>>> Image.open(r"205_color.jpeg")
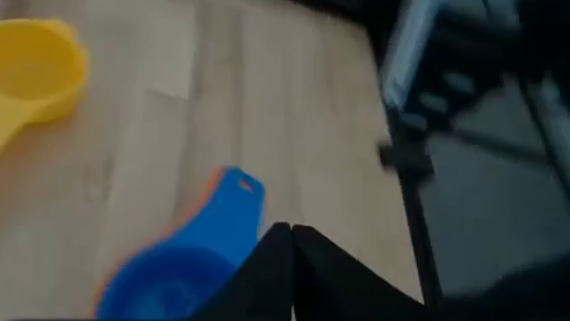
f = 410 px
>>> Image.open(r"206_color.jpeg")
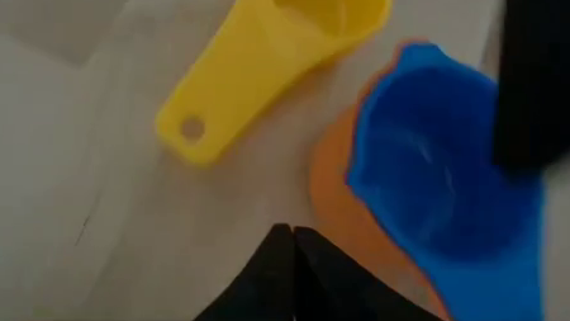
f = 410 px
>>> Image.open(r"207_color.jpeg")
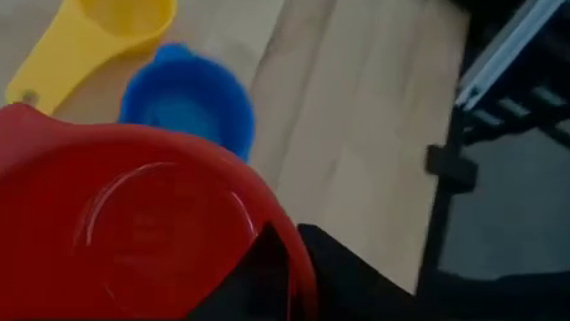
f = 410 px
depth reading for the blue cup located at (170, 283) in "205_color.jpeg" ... 21.5 centimetres.
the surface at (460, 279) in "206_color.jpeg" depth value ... 14.3 centimetres.
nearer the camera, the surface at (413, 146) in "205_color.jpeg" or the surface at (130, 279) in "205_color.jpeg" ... The surface at (130, 279) in "205_color.jpeg".
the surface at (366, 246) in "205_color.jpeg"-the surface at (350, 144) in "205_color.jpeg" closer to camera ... The surface at (366, 246) in "205_color.jpeg".
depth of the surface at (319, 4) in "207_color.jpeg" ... 37.7 centimetres.
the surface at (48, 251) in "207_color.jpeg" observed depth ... 10.2 centimetres.
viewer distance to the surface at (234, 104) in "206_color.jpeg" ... 16.0 centimetres.
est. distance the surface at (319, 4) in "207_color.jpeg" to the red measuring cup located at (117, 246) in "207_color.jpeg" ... 31.7 centimetres.
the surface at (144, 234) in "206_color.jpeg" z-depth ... 16.0 centimetres.
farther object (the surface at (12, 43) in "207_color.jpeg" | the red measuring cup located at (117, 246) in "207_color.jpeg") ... The surface at (12, 43) in "207_color.jpeg".
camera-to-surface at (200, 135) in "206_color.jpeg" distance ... 15.8 centimetres.
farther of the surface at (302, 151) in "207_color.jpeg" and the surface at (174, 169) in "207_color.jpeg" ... The surface at (302, 151) in "207_color.jpeg".
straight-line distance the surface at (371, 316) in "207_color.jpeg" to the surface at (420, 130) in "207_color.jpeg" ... 35.9 centimetres.
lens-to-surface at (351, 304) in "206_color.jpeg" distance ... 6.4 centimetres.
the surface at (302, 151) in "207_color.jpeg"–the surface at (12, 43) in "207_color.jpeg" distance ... 22.0 centimetres.
